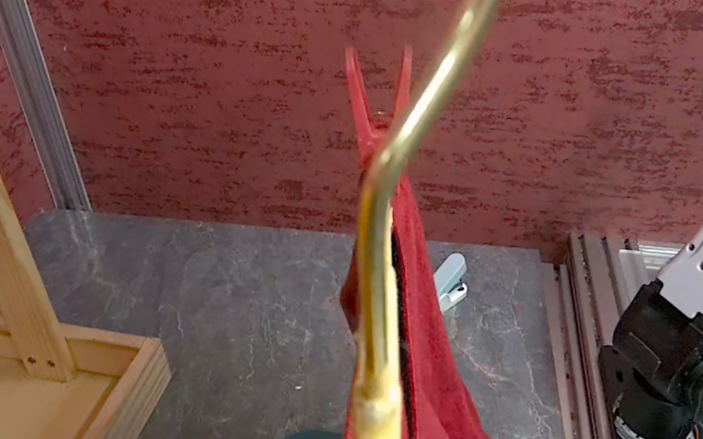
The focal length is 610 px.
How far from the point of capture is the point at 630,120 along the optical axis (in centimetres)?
75.5

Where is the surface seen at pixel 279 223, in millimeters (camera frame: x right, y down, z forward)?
(-105, 11, 924)

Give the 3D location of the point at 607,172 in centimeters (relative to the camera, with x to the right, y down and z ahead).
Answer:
(33.0, -5.2, 79.1)

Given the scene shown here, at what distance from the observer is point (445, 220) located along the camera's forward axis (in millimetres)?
870

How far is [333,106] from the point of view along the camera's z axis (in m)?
0.82

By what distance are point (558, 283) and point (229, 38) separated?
0.51m

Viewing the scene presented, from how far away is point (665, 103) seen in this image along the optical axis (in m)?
0.74

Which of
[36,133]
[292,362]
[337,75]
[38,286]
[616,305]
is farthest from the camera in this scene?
[36,133]

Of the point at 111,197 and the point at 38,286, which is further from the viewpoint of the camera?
the point at 111,197

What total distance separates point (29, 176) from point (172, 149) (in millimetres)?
198

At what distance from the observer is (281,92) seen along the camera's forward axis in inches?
32.29

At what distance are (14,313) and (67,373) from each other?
79mm

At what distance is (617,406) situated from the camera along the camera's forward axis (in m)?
0.57

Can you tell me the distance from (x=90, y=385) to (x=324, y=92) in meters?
0.43

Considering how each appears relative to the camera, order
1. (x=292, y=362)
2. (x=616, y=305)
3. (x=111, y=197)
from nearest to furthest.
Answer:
(x=292, y=362), (x=616, y=305), (x=111, y=197)

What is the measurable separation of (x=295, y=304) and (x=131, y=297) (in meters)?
0.20

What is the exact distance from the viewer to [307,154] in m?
0.86

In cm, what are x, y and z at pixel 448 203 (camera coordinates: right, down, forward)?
(13.5, -1.6, 85.4)

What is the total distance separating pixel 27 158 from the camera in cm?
88.0

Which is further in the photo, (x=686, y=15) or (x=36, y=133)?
(x=36, y=133)

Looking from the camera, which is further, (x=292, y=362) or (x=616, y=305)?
(x=616, y=305)

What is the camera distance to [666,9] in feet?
2.26

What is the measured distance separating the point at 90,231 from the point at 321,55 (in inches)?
15.35
